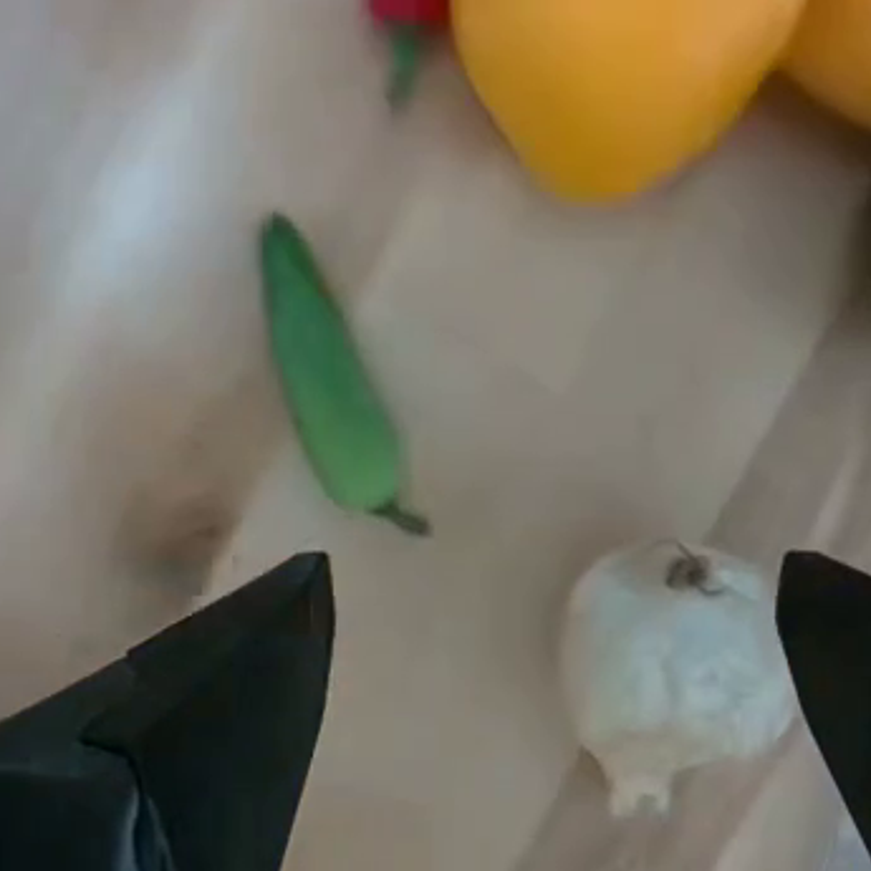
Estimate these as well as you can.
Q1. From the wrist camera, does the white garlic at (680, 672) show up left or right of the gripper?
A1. right

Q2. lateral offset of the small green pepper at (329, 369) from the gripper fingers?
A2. left 3.7 centimeters

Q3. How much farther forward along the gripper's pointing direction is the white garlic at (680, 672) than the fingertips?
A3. 2.3 centimeters

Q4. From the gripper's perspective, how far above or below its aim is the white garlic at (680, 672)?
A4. down 2.8 centimeters

